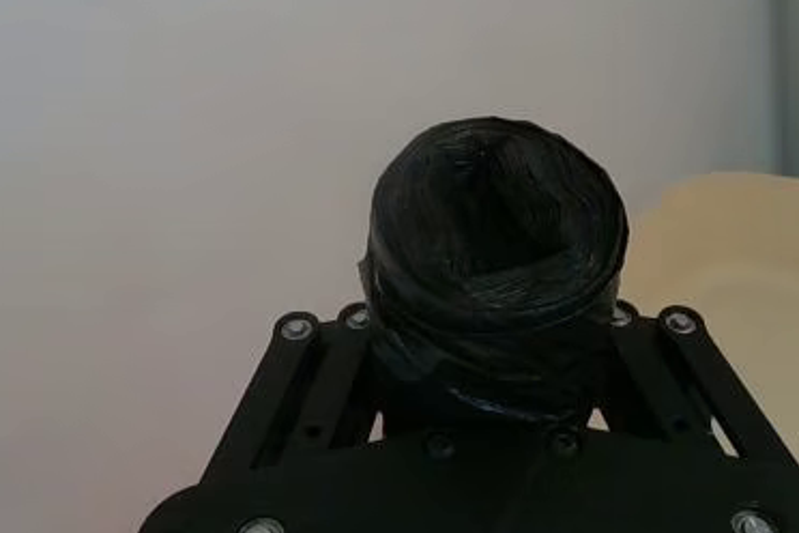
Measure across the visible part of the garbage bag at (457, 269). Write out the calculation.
Actual span ≈ 4.2 cm
Opposite edges: (365, 254), (615, 295)
Apparent span = √((615 - 365)² + (295 - 254)²) = 253 px
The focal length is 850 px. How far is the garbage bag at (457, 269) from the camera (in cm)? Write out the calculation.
Distance from the camera = focal length · actual span / apparent span = 850 · 4.2 / 253 = 14.1 cm
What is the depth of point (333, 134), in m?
0.444
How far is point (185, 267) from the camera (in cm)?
40.0
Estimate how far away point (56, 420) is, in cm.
37.5
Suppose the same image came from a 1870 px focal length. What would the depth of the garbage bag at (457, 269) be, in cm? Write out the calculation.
Distance from the camera = focal length · actual span / apparent span = 1870 · 4.2 / 253 = 31.0 cm
